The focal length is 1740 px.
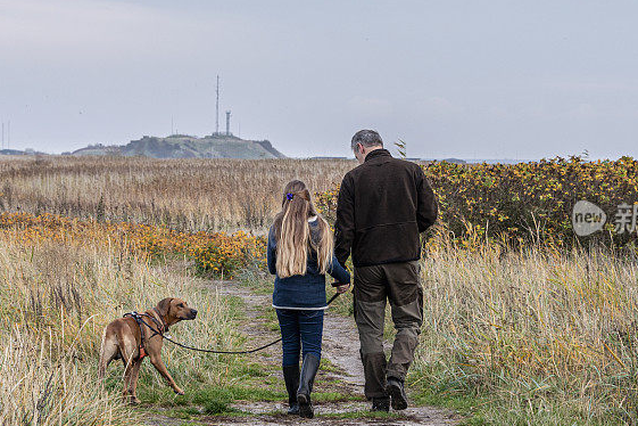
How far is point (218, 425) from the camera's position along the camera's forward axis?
541 inches

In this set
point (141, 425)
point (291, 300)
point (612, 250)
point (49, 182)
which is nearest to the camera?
point (141, 425)

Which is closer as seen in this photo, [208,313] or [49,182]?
[208,313]

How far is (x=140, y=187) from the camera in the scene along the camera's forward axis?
58.1 meters

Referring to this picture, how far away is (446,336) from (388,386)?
9.59 feet

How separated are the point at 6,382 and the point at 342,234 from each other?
4927 mm

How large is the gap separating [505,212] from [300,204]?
12831 millimetres

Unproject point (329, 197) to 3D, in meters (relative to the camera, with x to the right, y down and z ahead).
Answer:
(0.20, -0.30, 33.45)

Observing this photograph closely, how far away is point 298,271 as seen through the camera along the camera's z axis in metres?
14.1

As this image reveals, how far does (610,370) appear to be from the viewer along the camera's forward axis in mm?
13794

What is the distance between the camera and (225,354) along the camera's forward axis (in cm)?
1914

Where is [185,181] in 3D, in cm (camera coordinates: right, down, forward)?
(-457, -107, 5991)

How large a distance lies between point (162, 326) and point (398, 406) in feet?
7.30

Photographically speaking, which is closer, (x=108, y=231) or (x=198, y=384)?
(x=198, y=384)

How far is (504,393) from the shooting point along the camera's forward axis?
48.3ft

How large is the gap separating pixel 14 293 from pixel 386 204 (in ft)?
17.6

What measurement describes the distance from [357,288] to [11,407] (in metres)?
5.55

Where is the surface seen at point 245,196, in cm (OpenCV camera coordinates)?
(-222, -49, 5228)

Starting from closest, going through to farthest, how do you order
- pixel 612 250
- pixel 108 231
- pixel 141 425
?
1. pixel 141 425
2. pixel 612 250
3. pixel 108 231

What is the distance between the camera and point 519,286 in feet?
62.1

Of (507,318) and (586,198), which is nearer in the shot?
(507,318)

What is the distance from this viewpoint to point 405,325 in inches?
608

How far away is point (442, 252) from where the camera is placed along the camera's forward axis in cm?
2430
